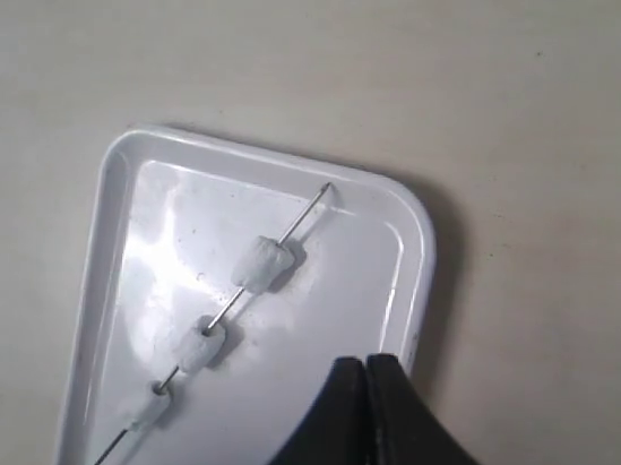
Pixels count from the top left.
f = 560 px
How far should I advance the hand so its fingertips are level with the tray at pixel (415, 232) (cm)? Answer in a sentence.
The approach-axis offset between the TCP and the tray at pixel (415, 232) is 11.8 centimetres.
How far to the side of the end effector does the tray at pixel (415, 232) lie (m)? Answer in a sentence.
The sideways correction needed to align the end effector with the tray at pixel (415, 232) is 0.023 metres right.
